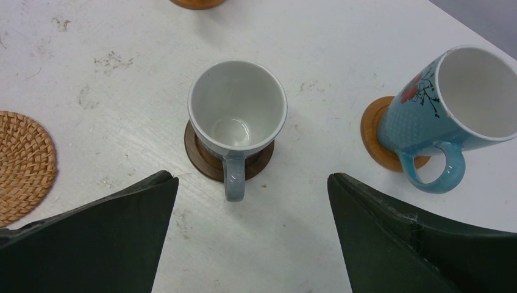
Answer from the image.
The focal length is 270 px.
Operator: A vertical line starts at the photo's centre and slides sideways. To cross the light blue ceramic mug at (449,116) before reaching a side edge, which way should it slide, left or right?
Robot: Right
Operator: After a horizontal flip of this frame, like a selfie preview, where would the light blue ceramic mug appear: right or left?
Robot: Left
